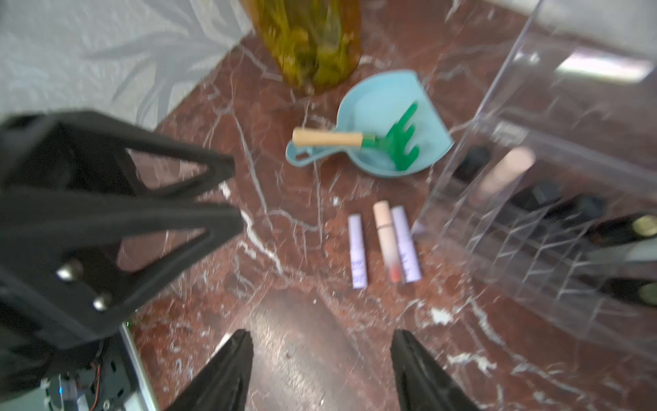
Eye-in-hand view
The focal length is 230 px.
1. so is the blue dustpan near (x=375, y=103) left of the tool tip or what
nope
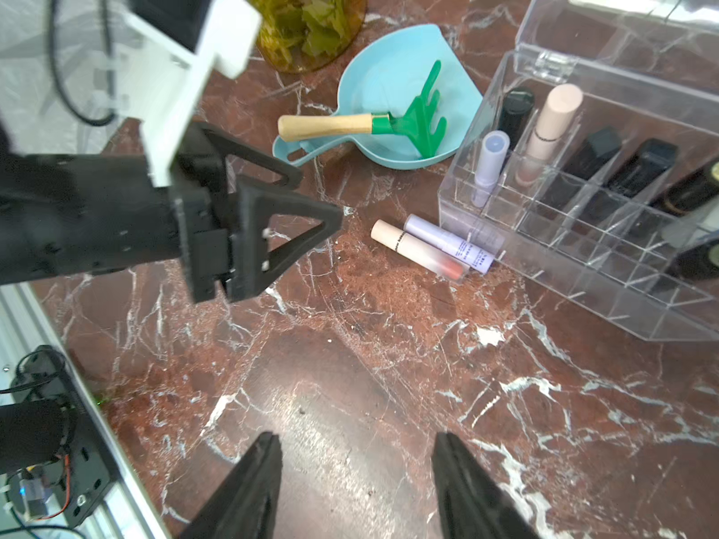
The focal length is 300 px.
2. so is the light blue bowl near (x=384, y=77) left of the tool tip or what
nope
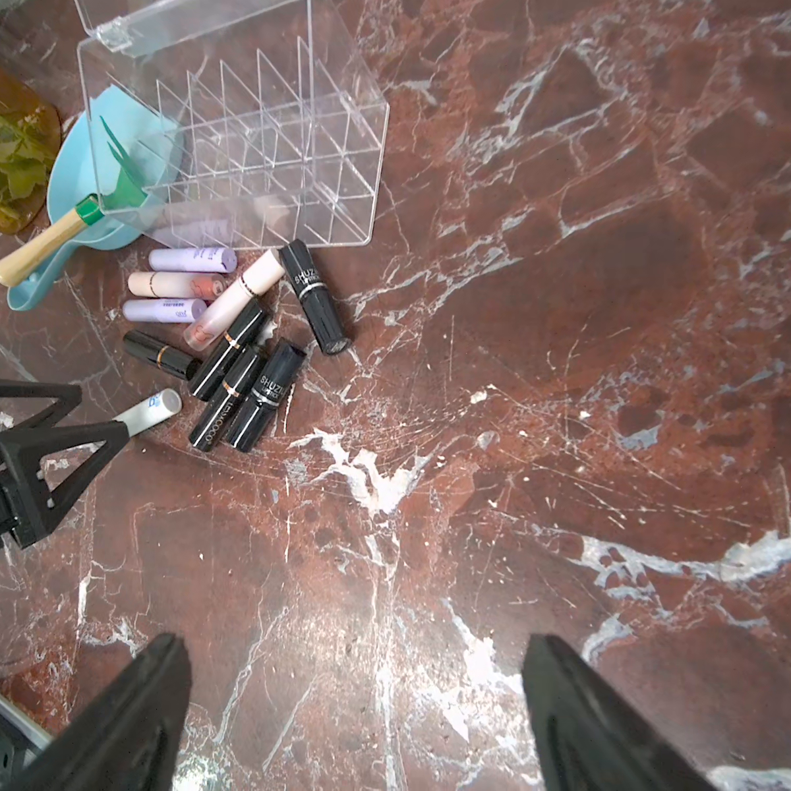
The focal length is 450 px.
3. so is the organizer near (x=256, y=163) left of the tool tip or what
yep
